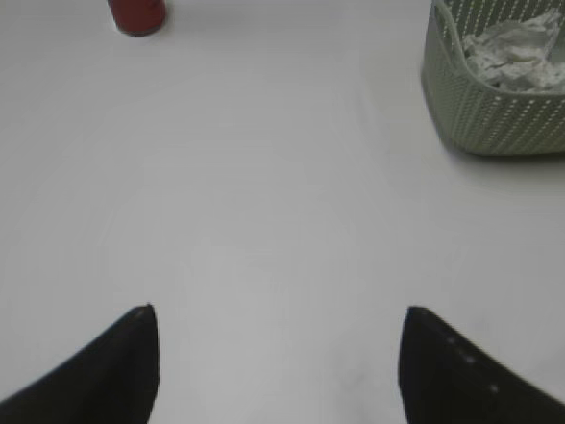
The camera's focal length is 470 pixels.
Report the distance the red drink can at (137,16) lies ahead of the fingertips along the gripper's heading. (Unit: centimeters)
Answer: 39.4
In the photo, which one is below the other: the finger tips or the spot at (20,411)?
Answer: the spot at (20,411)
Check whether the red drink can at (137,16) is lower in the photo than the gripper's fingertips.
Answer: no
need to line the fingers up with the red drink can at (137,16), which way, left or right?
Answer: left
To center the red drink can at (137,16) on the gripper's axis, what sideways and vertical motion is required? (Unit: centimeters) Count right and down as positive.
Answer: [-12.9, -8.6]
